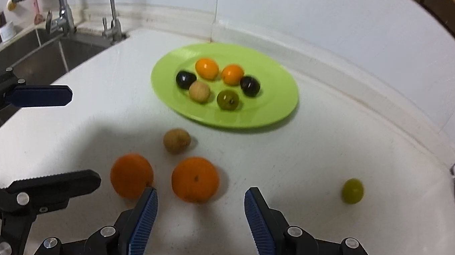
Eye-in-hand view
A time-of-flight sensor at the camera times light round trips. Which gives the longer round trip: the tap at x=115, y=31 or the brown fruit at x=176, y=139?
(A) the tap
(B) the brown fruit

(A)

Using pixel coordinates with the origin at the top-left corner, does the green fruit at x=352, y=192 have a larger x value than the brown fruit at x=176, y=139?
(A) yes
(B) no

(A)

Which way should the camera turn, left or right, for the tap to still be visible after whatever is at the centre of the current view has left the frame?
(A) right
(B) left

(B)

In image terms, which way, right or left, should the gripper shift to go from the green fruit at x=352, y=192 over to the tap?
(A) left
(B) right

(A)

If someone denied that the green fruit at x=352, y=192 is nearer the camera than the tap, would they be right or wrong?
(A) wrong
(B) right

(A)

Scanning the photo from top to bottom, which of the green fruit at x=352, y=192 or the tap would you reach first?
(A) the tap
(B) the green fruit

(A)

